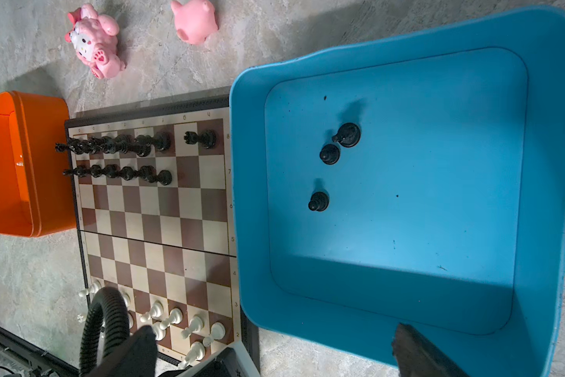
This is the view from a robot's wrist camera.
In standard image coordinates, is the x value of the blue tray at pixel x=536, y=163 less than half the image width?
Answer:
no
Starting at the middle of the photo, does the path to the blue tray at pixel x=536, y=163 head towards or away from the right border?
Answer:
towards
